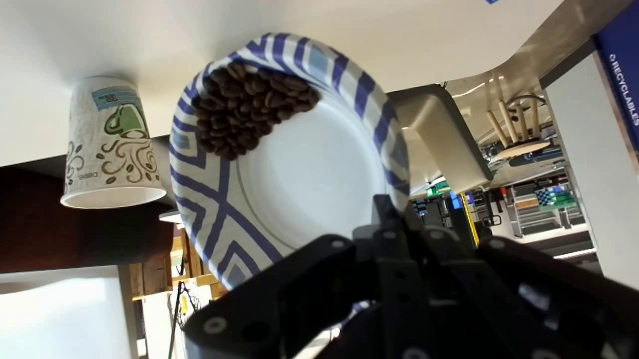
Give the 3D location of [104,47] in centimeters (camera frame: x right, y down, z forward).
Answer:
(-18.0, -11.1, 30.4)

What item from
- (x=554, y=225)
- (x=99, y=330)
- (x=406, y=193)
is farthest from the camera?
(x=554, y=225)

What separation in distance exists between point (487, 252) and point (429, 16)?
298mm

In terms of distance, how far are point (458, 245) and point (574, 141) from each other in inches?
117.31

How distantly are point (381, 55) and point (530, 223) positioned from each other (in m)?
5.993

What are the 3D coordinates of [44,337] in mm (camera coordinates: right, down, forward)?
(-1242, 702, 1640)

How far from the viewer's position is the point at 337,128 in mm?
190

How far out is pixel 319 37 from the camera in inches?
13.77

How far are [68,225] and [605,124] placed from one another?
2.882 meters

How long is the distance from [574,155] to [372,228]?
3.006 m

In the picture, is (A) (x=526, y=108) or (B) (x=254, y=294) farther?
(A) (x=526, y=108)

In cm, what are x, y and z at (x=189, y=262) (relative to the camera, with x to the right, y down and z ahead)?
(-97.5, 59.7, 269.7)

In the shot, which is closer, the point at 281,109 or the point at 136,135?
the point at 281,109

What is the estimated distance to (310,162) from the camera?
0.204m

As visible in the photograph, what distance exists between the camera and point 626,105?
2.114m

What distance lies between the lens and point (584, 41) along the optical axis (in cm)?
230.8

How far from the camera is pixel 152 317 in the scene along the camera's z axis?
355.7cm

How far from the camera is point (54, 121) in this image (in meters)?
0.416

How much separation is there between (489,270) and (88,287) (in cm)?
218.0

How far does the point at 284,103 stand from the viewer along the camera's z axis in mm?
192

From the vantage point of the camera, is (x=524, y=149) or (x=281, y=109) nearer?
(x=281, y=109)

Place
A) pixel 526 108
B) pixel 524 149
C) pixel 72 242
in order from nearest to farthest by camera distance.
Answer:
pixel 72 242 < pixel 524 149 < pixel 526 108

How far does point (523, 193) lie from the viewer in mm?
5580
